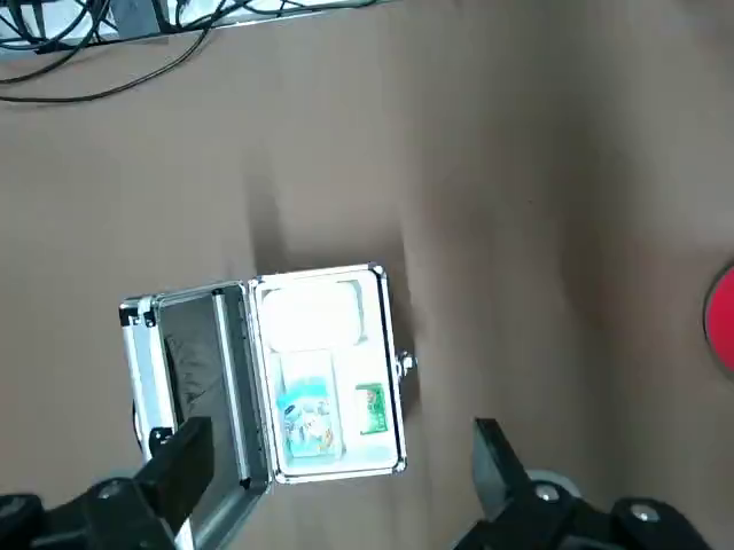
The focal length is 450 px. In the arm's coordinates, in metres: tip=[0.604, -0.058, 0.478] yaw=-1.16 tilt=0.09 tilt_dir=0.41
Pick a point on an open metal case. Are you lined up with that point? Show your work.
Open metal case: at (275, 379)
Spot straight below the gripper: (367, 312)
Error right in the picture ≈ -0.112 m
Error up in the picture ≈ -0.085 m
Picture right, in the arm's axes = (cos(yaw), sin(yaw)) = (cos(-1.16), sin(-1.16)) = (0.399, -0.917)
Picture up, in the arm's axes = (-sin(yaw), cos(yaw)) = (0.917, 0.399)
Move = error right × picture right + error up × picture up = -0.112 × (0.399, -0.917) + (-0.085) × (0.917, 0.399) = (-0.123, 0.069) m
New position = tip + move = (0.604, -0.058) + (-0.123, 0.069) = (0.481, 0.011) m
Distance to move = √((-0.123)² + 0.069²) = 0.141 m
Lined up (within 0.02 m)? 0.141 ≥ 0.02, so no
